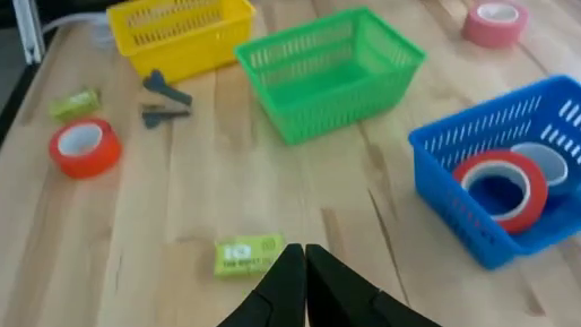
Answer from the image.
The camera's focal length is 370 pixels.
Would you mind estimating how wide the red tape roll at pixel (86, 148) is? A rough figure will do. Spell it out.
Six centimetres.
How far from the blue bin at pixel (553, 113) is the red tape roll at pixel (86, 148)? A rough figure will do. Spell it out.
Forty-two centimetres.
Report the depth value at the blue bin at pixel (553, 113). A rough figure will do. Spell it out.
Thirty-one centimetres.
